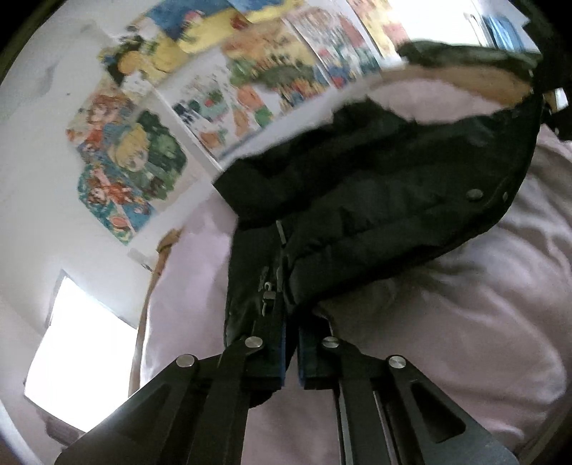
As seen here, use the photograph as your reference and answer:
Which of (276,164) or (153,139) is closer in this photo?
(276,164)

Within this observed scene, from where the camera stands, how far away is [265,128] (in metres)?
0.71

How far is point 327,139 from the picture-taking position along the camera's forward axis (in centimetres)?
47.9

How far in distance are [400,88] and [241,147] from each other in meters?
0.57

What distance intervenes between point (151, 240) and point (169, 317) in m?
0.66

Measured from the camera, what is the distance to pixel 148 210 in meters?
0.73

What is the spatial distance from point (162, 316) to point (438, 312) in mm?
357

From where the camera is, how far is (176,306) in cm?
28.5

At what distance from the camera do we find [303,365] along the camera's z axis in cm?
6.9

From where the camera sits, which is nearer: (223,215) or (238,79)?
(223,215)

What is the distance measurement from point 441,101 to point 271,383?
0.61m

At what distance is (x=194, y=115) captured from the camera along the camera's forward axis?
0.62 meters

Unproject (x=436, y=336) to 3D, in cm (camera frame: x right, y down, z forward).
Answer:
(13.4, 8.5, 14.8)

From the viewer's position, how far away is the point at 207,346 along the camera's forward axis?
0.21 metres

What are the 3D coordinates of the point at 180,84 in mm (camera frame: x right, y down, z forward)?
(-368, -544, 547)

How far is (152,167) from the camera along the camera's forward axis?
66.1 centimetres

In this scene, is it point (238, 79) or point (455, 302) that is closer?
point (455, 302)
